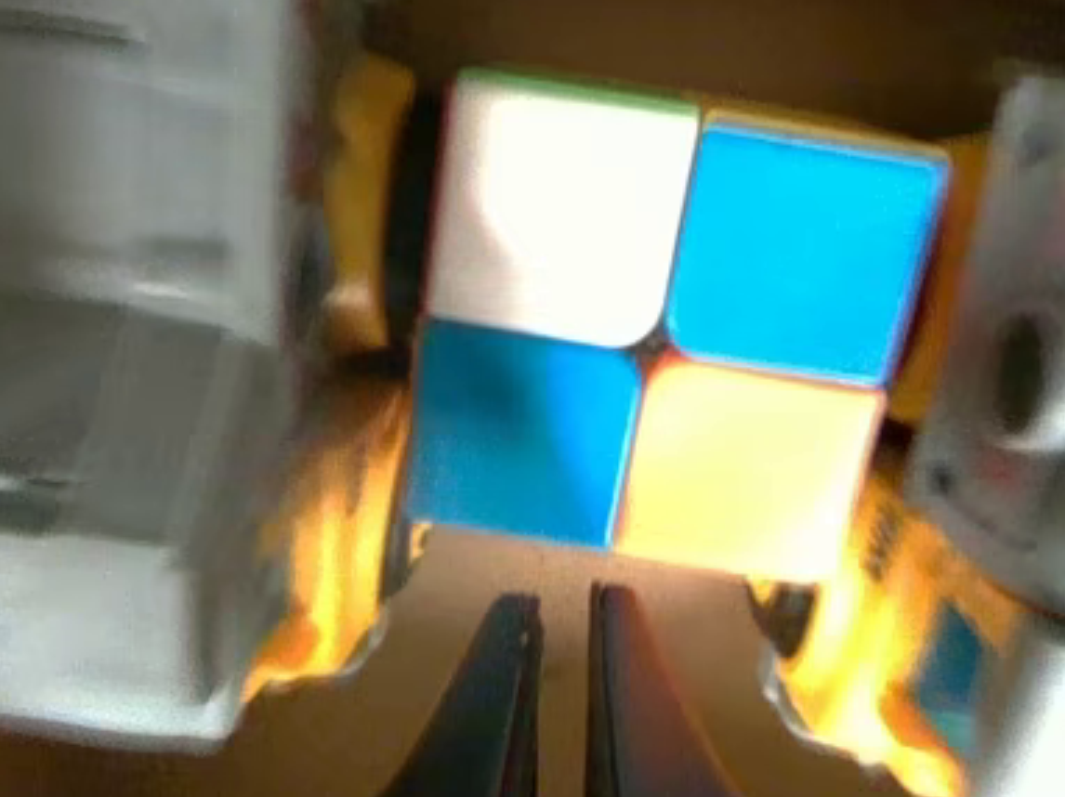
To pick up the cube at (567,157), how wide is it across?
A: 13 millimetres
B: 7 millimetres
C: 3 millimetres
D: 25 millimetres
D
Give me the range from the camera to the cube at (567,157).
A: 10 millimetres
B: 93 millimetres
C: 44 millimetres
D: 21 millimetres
B
